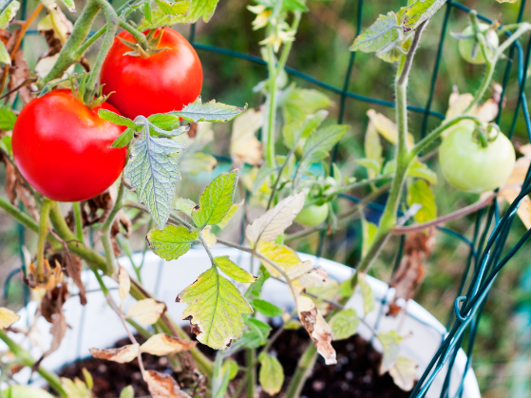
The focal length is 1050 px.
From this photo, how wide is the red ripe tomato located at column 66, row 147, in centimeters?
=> Around 5.6 cm, I'd say.
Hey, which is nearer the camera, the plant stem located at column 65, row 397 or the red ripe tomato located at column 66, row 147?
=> Should be the red ripe tomato.
